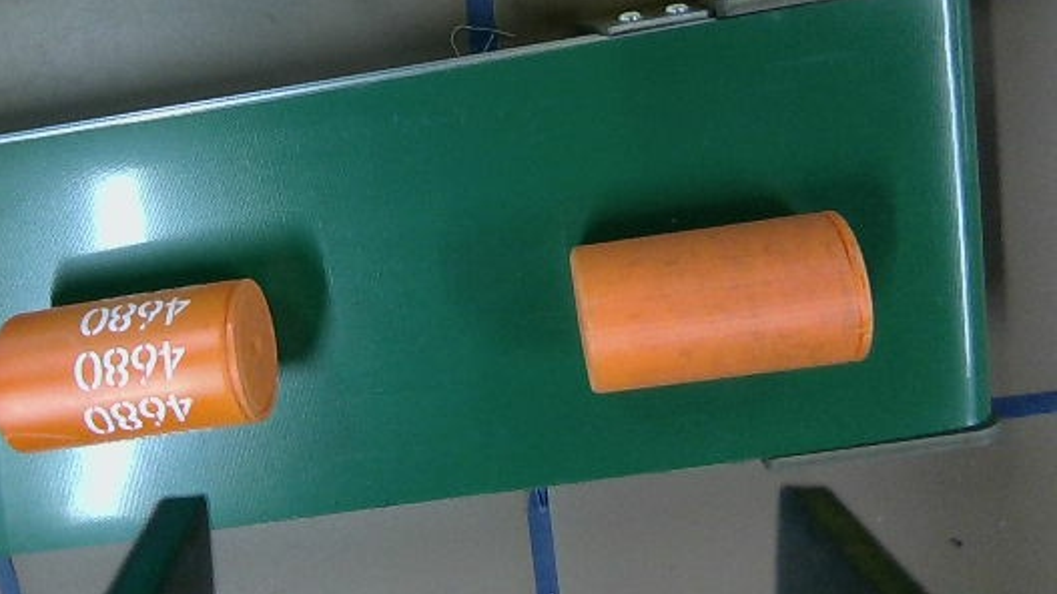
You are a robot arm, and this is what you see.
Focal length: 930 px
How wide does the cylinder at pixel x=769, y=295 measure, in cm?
~4.5 centimeters

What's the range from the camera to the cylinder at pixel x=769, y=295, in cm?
~27.4 centimeters

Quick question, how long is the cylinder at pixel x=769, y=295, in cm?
~8.4 centimeters

